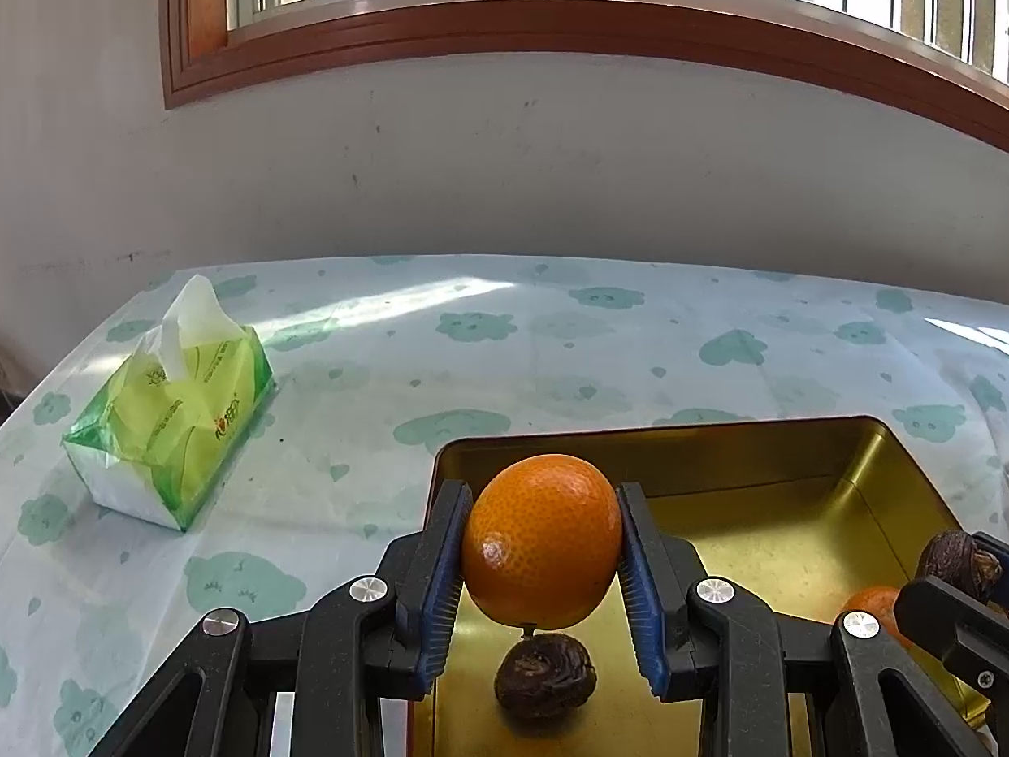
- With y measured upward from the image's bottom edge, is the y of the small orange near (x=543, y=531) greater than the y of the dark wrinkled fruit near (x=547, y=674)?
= yes
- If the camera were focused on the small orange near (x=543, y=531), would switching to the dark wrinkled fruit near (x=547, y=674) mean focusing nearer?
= no
